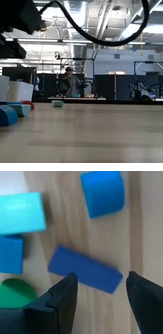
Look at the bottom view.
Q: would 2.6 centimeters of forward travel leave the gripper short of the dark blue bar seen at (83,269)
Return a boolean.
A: true
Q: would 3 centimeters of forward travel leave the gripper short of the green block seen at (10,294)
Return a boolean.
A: false
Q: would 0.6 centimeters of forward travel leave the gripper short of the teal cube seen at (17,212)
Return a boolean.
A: true
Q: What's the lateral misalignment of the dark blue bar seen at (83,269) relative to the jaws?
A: left: 14 millimeters
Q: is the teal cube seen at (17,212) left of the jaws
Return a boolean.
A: true
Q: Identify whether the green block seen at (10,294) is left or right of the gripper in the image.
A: left
